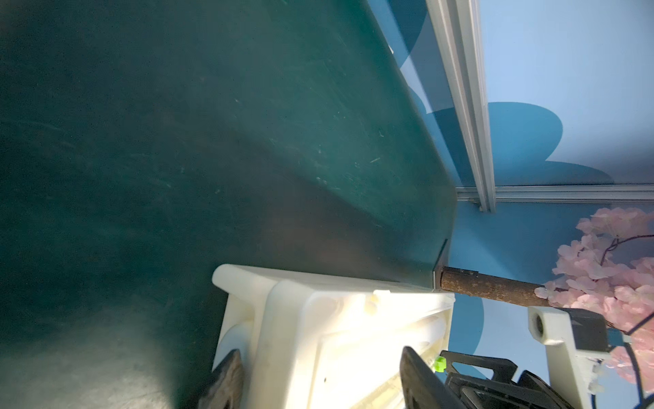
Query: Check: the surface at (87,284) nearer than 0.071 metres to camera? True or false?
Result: false
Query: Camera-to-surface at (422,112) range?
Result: 0.393 metres
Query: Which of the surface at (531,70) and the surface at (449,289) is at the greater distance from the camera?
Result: the surface at (449,289)
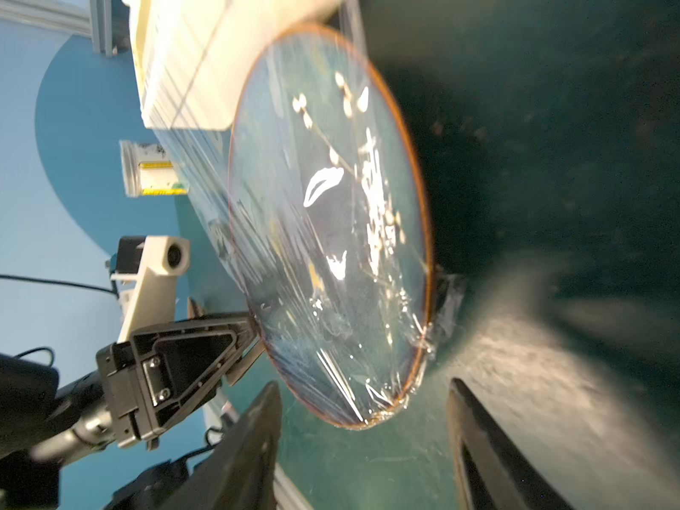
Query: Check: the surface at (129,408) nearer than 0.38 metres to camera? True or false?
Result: true
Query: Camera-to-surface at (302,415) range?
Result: 0.274 metres
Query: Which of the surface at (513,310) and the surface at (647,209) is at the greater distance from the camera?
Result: the surface at (513,310)
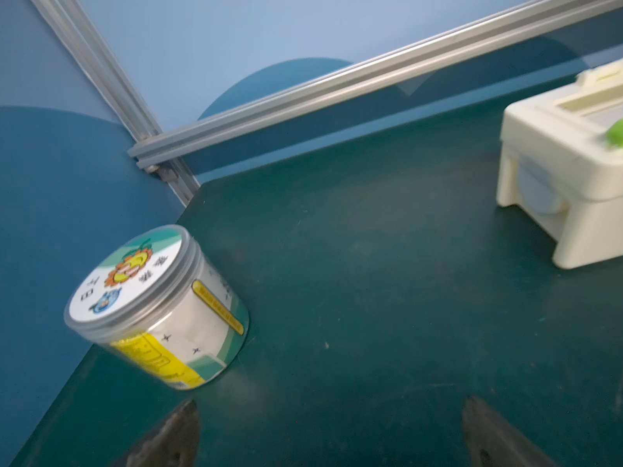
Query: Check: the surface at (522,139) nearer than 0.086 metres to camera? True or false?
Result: false
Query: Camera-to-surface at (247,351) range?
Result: 0.206 metres
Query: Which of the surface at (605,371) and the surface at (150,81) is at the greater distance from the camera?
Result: the surface at (150,81)
